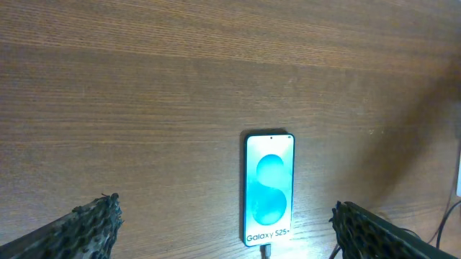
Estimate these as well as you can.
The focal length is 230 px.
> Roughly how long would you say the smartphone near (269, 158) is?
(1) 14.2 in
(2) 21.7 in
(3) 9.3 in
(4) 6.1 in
4
